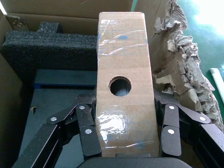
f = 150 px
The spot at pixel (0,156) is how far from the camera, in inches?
About 12.6 inches.
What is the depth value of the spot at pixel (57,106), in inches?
About 14.5 inches.
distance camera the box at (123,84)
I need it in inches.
About 5.6 inches.
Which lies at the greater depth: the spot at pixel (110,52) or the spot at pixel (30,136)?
The spot at pixel (30,136).
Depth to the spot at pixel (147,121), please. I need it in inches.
About 4.7 inches.
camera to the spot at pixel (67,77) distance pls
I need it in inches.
About 14.9 inches.
